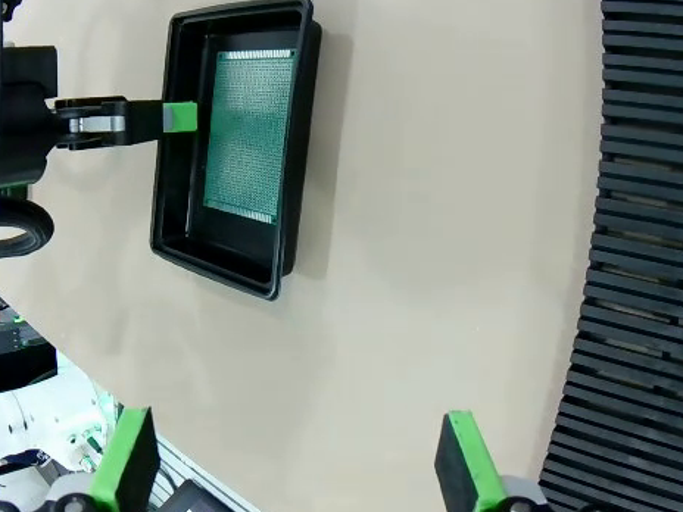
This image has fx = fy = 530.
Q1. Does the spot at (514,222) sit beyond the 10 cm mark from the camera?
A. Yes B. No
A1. A

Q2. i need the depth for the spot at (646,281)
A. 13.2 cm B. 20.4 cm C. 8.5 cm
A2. B

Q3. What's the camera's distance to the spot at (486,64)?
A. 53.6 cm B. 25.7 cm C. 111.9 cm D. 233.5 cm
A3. B

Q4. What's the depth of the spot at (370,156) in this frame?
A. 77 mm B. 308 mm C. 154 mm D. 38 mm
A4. B

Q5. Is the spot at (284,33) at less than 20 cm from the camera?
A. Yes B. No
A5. B

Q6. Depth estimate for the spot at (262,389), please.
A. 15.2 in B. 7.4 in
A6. A

